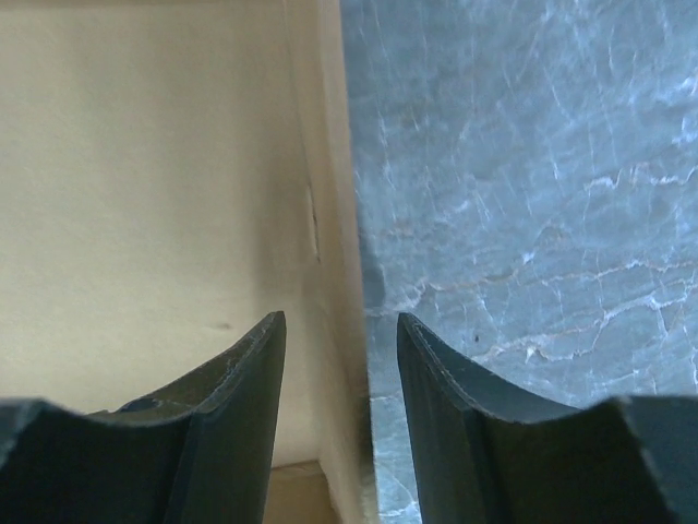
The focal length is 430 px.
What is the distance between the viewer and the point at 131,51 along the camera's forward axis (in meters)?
0.131

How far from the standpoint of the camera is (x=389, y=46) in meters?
0.145

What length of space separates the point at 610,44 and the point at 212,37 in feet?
0.473

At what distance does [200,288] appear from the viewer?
0.158 m

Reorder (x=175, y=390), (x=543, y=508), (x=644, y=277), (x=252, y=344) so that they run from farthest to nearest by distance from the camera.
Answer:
(x=644, y=277) → (x=252, y=344) → (x=175, y=390) → (x=543, y=508)

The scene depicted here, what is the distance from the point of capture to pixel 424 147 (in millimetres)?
157

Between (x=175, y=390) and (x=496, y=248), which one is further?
(x=496, y=248)

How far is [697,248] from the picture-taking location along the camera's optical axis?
0.194m

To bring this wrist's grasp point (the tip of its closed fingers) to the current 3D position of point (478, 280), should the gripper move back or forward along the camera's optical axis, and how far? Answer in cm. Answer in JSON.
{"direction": "forward", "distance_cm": 2.8}

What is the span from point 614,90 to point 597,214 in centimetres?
4.9

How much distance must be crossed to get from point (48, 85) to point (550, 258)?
7.58 inches

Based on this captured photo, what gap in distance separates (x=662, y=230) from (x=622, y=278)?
2.7 cm

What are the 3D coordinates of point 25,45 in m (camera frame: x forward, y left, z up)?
(0.125, 0.095, 0.064)

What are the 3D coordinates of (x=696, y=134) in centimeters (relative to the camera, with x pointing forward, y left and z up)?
(17.6, -14.6, 5.3)

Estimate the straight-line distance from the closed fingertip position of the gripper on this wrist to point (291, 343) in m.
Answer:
0.032

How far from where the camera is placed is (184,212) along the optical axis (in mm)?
149

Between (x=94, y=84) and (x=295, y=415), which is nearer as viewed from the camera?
(x=94, y=84)

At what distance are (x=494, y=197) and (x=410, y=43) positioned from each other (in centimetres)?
6.5

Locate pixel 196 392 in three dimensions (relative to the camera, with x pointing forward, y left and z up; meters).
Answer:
(0.082, 0.029, -0.025)

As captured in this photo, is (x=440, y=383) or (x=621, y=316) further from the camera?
(x=621, y=316)

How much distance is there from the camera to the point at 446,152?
0.522 ft

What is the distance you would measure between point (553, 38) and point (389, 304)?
116 millimetres

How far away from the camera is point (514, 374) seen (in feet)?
0.640

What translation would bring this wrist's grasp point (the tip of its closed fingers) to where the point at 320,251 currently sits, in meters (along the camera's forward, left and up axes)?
(0.012, 0.008, 0.025)

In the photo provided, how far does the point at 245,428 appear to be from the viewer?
0.089m

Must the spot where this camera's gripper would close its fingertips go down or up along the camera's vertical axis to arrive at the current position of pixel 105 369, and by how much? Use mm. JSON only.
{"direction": "down", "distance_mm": 19}

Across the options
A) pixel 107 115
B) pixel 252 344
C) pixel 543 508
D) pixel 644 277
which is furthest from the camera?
pixel 644 277
